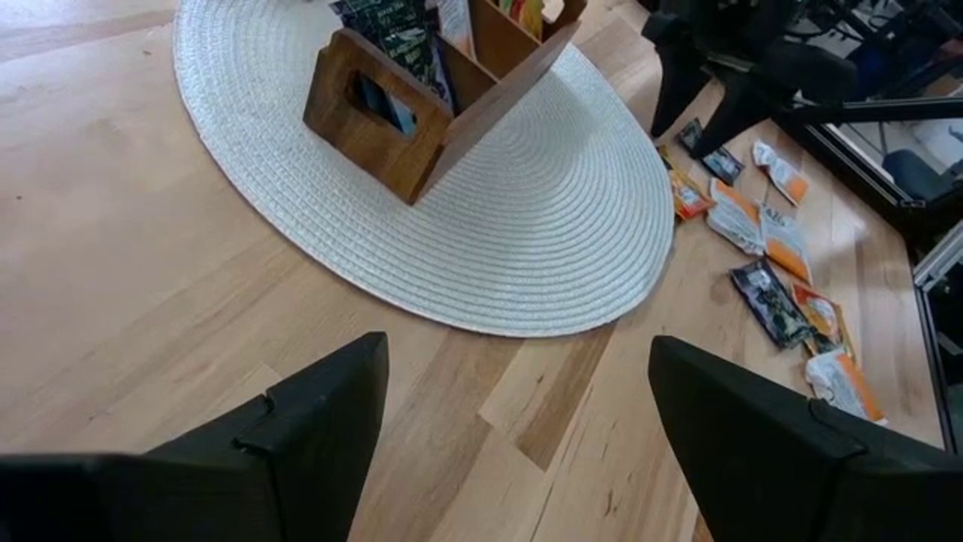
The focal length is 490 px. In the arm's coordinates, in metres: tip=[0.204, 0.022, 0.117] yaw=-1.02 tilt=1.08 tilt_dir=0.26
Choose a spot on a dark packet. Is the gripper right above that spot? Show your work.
Dark packet: at (780, 316)
Where the gripper would land: (367, 489)
Offset right in the picture ≈ 0.317 m
Offset up in the picture ≈ 0.164 m
Picture right, in the arm's axes = (cos(yaw), sin(yaw)) = (cos(-1.02), sin(-1.02)) = (0.523, -0.852)
Picture up, in the arm's axes = (-sin(yaw), cos(yaw)) = (0.852, 0.523)
Move = offset right × picture right + offset up × picture up = 0.317 × (0.523, -0.852) + 0.164 × (0.852, 0.523) = (0.306, -0.184) m
Goal = tip + move = (0.204, 0.022) + (0.306, -0.184) = (0.510, -0.162) m
Distance to move = √(0.306² + (-0.184)²) = 0.357 m
Lined up (within 0.02 m)? 0.357 ≥ 0.02, so no
